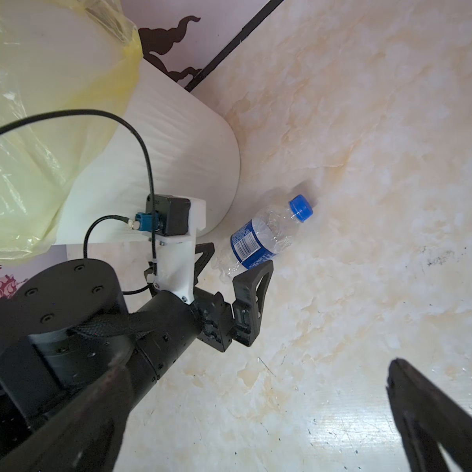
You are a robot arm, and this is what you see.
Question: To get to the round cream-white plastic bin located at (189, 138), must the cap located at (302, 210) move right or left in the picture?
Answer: left

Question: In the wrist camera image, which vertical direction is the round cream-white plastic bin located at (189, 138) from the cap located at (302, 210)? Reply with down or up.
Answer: up

